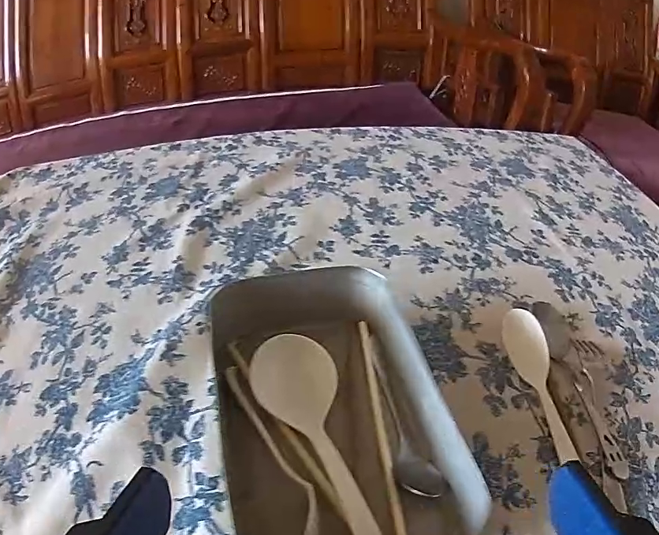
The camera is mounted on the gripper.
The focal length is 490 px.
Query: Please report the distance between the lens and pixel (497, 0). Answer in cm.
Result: The camera is 123.3 cm from pixel (497, 0).
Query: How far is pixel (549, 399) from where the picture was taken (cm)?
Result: Depth: 30.9 cm.
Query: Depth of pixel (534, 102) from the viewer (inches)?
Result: It's about 31.6 in away.
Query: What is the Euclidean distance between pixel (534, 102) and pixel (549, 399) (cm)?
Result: I get 67.4 cm.
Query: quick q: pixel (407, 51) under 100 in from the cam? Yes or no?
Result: yes
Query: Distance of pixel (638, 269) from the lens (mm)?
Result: 455 mm.
